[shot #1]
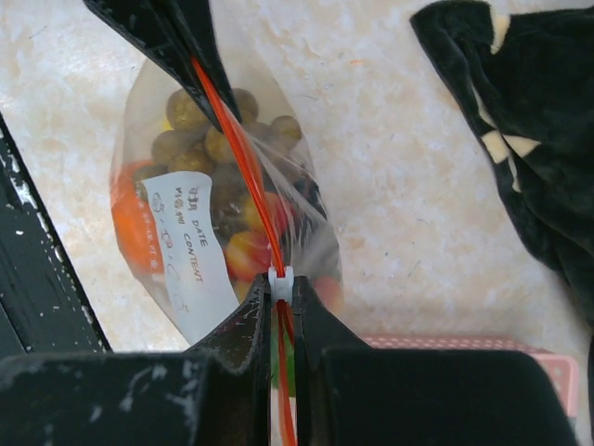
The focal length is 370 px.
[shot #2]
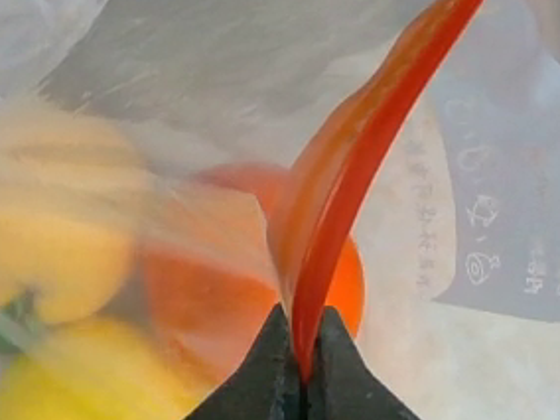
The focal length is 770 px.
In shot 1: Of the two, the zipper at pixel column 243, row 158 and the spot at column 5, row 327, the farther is the spot at column 5, row 327.
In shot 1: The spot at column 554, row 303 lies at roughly 0.46 m from the camera.
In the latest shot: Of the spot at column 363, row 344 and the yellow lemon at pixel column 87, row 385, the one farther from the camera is the spot at column 363, row 344.
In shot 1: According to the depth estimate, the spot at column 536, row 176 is 0.41 m from the camera.
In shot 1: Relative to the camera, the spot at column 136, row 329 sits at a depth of 0.36 m.
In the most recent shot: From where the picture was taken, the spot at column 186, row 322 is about 0.28 m away.
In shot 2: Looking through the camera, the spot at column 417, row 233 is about 0.40 m away.
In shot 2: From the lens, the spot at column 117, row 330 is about 0.29 m away.
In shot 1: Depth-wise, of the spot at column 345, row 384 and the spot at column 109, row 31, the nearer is the spot at column 345, row 384.
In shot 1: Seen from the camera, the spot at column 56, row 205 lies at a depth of 0.35 m.
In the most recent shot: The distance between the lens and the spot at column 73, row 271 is 0.30 m.
